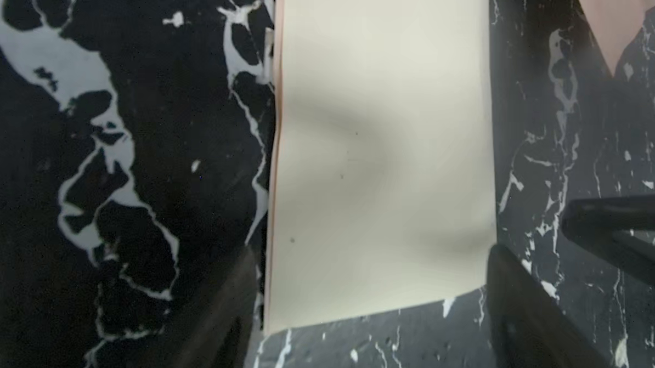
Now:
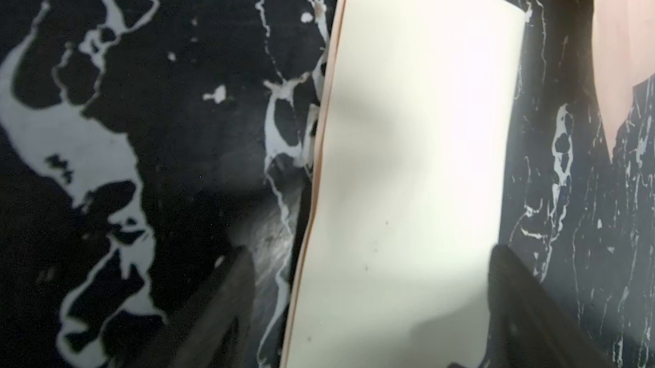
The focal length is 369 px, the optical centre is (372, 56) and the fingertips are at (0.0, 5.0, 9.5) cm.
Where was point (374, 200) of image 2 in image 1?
[340, 118]
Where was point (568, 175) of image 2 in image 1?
[574, 102]
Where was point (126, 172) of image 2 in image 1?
[102, 83]
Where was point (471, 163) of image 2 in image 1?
[449, 86]
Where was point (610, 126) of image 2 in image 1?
[606, 42]
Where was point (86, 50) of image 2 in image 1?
out of view
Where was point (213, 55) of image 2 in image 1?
out of view
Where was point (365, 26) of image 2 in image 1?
out of view
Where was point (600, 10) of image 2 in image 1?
out of view
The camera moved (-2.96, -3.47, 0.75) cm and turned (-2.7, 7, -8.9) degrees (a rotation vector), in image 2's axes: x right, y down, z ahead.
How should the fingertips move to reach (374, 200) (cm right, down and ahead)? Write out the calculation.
Match in image 1: (340, 118)
Lens distortion: small
Corrected for the turn = (340, 118) rotated by (2.7, -7, 8.9) degrees = (286, 92)
Disparity in y = 92 - 200 = -108 px
Pixels from centre = 92 - 56 = 36 px
Depth = (focal length × move down - pixels from centre × move ahead) / disparity = (369 × (-3.47) - 36 × 0.75) / (-108) = (-1280.43 - 27) / (-108) = -1307.43 / (-108) = 12.1 cm
Right of the camera ≈ 0.1 cm
Down from the camera ≈ 4.4 cm
Offset = (right, down, depth) - fingertips = (0.1, 4.4, 12.1) - (0.0, 5.0, 9.5) = (0.1, -0.6, 2.6) cm
If I closed now, would that point be between the fingertips? no
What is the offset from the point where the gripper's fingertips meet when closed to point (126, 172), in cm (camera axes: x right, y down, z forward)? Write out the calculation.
Match in image 1: (102, 83)
Lens distortion: small
Corrected for the turn = (102, 83) rotated by (2.7, -7, 8.9) degrees = (26, 17)
Disparity in y = 17 - 172 = -155 px
Pixels from centre = 17 - 56 = -39 px
Depth = (focal length × move down - pixels from centre × move ahead) / disparity = (369 × (-3.47) - (-39) × 0.75) / (-155) = (-1280.43 - (-29.25)) / (-155) = -1251.18 / (-155) = 8.1 cm
Right of the camera = (x - centre x) × depth / focal length = (126 - 372) × 8.1 / 369 = -5.4 cm
Down from the camera = (y - centre y) × depth / focal length = (172 - 56) × 8.1 / 369 = 2.5 cm
Offset = (right, down, depth) - fingertips = (-5.4, 2.5, 8.1) - (0.0, 5.0, 9.5) = (-5.4, -2.5, -1.4) cm
If I closed now, would that point be between the fingertips? no
